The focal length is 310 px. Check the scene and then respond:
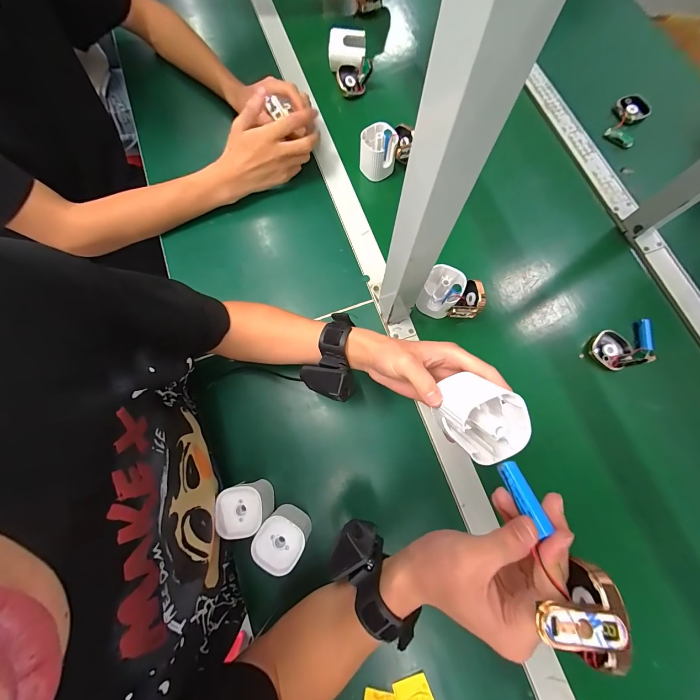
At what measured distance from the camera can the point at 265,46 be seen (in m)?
0.761

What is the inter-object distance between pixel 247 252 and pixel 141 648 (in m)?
0.487

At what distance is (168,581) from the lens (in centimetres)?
24.3

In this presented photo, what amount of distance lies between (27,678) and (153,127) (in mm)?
1089

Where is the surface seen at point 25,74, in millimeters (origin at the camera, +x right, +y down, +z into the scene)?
(-483, -410, 468)

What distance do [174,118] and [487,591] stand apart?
1.062 m

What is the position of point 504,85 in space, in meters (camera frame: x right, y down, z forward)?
(0.078, -0.134, 0.159)

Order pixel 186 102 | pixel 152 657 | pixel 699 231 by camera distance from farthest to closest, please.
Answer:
1. pixel 186 102
2. pixel 699 231
3. pixel 152 657

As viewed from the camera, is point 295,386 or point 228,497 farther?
point 295,386

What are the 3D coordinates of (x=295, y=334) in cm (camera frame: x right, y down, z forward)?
(-6.7, -1.9, 38.7)

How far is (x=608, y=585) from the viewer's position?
184mm

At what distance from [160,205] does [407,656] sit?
72.3cm

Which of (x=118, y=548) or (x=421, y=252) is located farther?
(x=421, y=252)

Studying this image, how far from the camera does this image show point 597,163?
0.573m

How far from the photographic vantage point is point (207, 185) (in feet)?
1.650

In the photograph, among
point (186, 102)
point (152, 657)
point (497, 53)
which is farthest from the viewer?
point (186, 102)

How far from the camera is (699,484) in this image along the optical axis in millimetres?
475

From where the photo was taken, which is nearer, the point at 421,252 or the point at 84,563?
the point at 84,563

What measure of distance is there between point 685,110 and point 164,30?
3.849 ft

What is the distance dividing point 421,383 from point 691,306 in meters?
0.541

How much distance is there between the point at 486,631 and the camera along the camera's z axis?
0.201m

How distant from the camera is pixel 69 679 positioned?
0.533ft

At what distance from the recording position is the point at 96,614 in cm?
18.2
